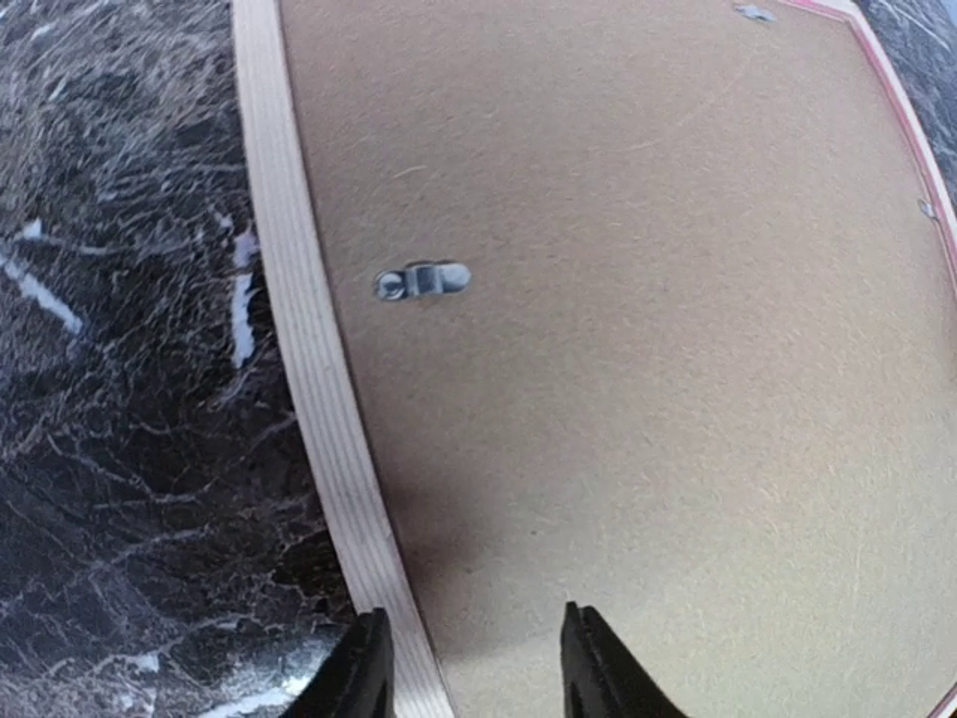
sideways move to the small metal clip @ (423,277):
left: 0.6 inches
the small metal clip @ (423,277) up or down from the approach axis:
up
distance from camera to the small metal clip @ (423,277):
5.4 inches
